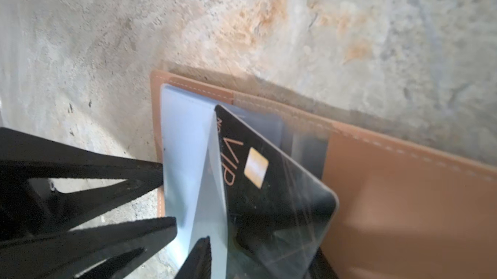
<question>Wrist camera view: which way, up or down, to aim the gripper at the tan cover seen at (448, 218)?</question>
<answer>up</answer>
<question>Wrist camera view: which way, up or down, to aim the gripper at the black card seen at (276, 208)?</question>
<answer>up</answer>
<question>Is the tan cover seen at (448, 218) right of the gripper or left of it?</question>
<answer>right</answer>
